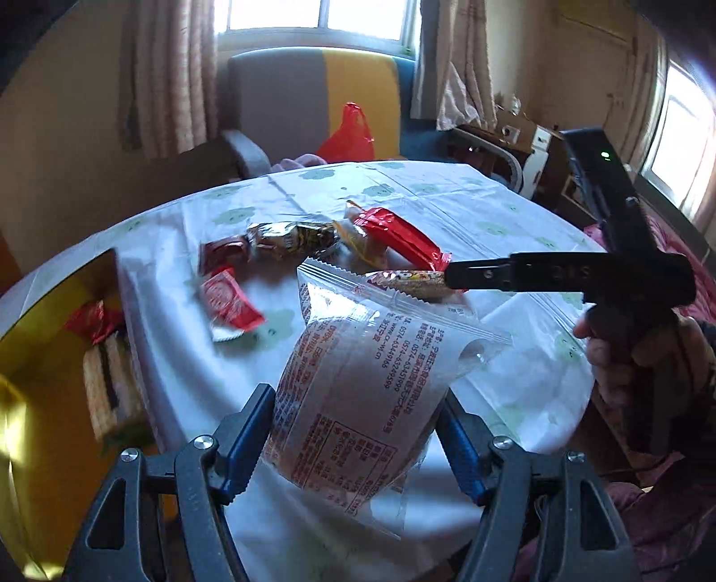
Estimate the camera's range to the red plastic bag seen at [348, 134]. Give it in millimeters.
~695 mm
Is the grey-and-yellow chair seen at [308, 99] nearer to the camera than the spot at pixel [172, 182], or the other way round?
the grey-and-yellow chair seen at [308, 99]
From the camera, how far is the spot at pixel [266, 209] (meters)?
~0.370 m
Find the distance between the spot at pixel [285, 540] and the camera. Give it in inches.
~4.7 in
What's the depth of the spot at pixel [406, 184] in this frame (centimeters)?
~48.1 cm
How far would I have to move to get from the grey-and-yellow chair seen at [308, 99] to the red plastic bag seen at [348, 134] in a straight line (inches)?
~16.0 in
